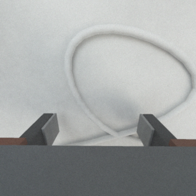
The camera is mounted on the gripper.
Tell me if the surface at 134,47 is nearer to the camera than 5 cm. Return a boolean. false
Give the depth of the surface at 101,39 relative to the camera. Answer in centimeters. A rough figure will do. about 9 cm
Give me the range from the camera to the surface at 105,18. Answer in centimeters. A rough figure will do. about 9 cm
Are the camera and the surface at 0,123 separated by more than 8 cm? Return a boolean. true
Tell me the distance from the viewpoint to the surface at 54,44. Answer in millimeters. about 95 mm
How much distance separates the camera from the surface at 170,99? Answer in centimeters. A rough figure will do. about 11 cm
